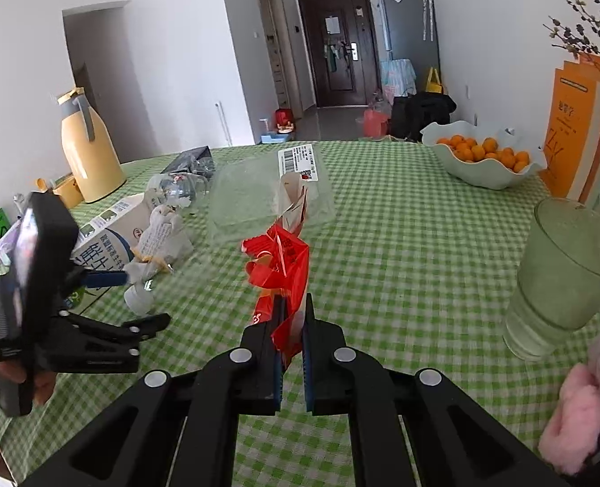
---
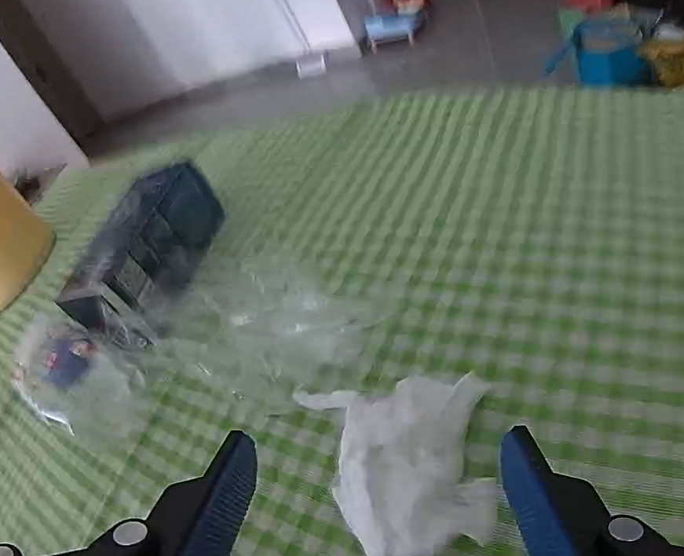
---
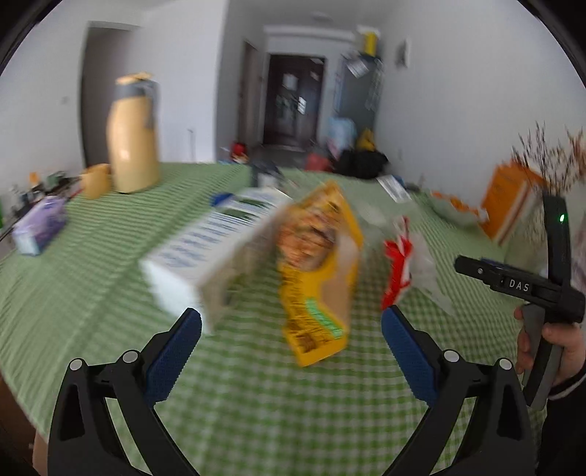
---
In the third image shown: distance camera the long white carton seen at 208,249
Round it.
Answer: 21 centimetres
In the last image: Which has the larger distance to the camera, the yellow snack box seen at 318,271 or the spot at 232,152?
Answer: the spot at 232,152
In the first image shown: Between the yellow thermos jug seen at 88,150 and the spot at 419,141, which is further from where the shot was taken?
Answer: the spot at 419,141
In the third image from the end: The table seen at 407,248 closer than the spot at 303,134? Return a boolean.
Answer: true
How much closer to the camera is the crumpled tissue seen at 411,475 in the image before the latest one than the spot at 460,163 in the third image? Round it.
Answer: 80 centimetres
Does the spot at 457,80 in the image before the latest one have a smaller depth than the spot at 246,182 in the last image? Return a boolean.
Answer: false
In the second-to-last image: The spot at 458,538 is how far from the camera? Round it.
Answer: 16 centimetres
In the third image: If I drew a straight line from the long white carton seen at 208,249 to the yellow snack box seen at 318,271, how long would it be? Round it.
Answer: 10 centimetres
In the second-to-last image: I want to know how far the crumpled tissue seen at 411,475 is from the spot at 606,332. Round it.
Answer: 11 centimetres
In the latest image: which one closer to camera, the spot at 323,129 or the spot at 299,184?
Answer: the spot at 299,184
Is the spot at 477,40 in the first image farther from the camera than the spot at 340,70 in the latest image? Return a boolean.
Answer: false
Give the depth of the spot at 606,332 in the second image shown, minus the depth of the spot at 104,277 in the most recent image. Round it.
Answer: -5 centimetres
